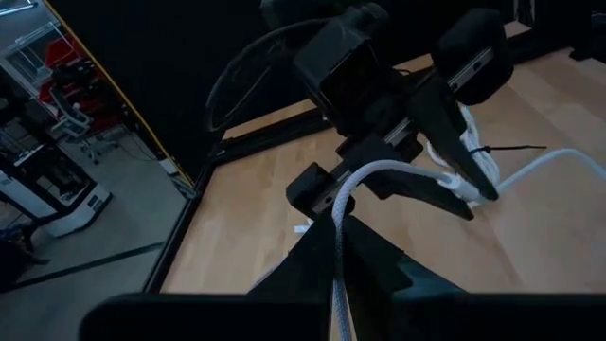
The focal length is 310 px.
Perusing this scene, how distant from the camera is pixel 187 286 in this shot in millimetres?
459

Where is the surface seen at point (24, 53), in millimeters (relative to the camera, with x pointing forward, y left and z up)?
(3394, 3137, 1340)

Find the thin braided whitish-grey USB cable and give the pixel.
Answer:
(352, 185)

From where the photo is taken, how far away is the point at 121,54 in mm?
1191

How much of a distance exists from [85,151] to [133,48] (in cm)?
331.0

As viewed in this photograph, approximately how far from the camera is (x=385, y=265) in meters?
0.068

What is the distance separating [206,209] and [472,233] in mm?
459

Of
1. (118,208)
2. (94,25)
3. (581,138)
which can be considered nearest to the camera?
(581,138)

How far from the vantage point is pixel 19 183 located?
2461mm

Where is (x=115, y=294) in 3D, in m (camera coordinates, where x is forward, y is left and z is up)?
(1.925, 1.205, -0.764)

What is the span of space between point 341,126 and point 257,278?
0.270 metres

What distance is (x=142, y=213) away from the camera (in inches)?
100.55

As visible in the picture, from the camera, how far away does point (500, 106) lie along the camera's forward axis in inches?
18.78

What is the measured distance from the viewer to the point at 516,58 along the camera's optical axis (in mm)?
540

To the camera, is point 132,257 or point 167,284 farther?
point 132,257

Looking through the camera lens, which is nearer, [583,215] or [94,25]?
[583,215]

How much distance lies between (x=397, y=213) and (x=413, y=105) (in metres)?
0.230

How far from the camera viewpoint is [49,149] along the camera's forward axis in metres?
2.683
